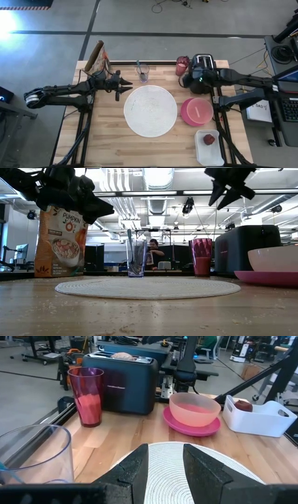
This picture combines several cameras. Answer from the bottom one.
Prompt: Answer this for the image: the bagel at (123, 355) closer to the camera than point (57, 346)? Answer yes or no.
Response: Yes.

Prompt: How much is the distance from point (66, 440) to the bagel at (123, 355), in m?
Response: Approx. 0.364m.

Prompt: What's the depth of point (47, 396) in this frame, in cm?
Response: Approx. 243.6cm.

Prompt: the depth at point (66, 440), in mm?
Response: Approx. 221mm.

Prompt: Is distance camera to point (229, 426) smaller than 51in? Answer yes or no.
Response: Yes.

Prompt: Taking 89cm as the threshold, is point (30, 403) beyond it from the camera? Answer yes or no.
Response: Yes.

